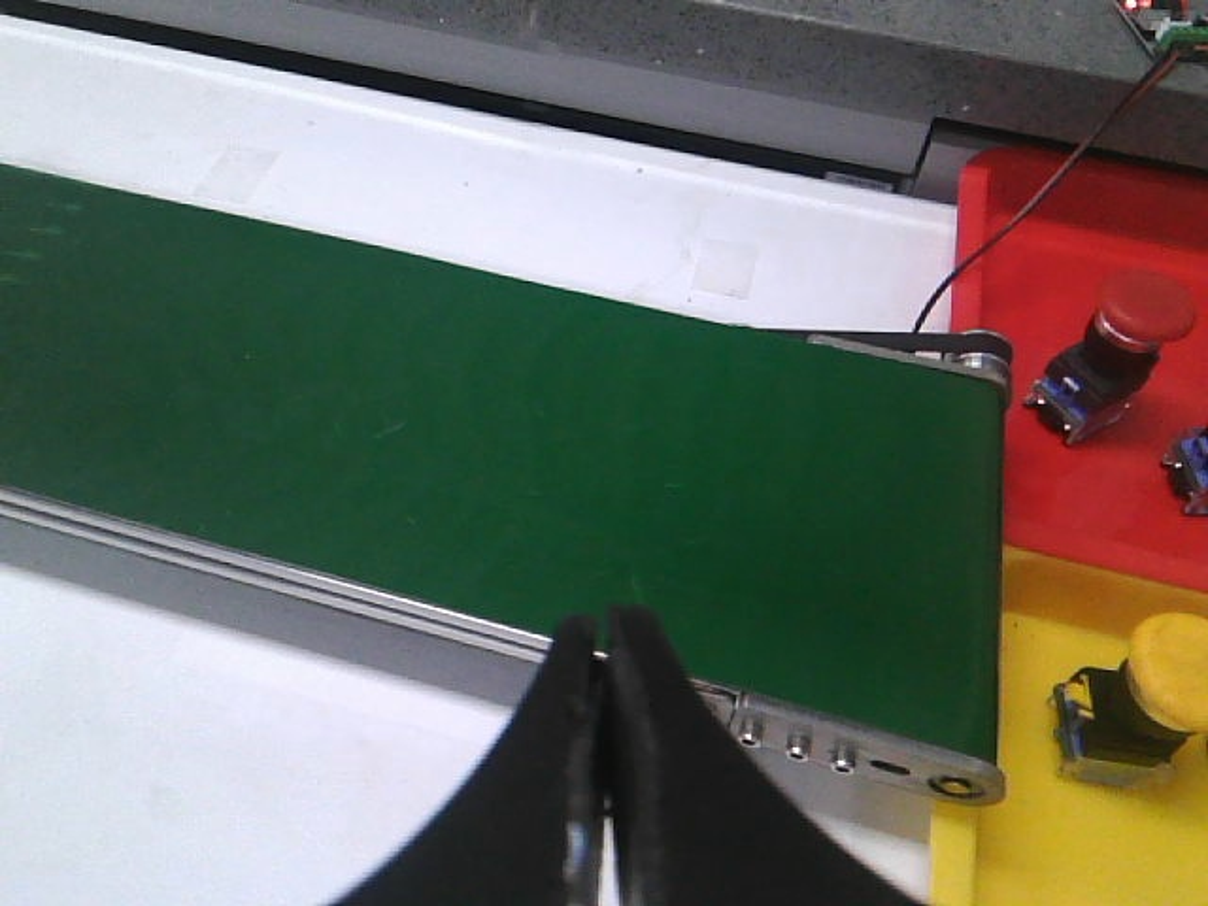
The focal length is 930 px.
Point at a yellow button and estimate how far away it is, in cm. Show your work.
Location: (1167, 650)
Opposite edges: (1167, 614), (1167, 725)
Size in the image = 725 - 614 = 111 px
Actual size: about 3.4 cm
Distance from the camera = focal length * actual size / size in the image = 930 * 3.4 / 111 = 28.5 cm
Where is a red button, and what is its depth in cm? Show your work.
Location: (1146, 306)
Opposite edges: (1101, 307), (1193, 307)
Size in the image = 1193 - 1101 = 92 px
Actual size: about 3.5 cm
Distance from the camera = focal length * actual size / size in the image = 930 * 3.5 / 92 = 35.4 cm
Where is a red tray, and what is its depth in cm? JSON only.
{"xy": [1091, 501], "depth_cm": 41.0}
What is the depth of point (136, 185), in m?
0.52
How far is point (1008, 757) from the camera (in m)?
0.34
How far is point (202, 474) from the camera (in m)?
0.32
